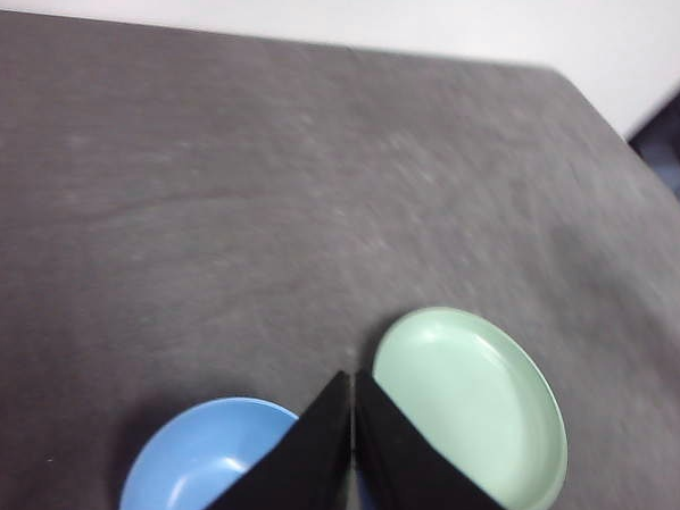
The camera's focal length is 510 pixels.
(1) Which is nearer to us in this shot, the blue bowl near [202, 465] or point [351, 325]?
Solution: The blue bowl near [202, 465]
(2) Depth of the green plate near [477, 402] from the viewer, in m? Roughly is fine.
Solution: 0.50 meters
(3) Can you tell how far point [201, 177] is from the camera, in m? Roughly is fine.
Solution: 0.54 meters
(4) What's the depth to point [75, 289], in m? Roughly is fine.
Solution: 0.42 meters
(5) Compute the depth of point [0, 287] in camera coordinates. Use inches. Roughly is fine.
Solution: 16 inches
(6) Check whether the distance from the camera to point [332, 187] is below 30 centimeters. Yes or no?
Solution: No
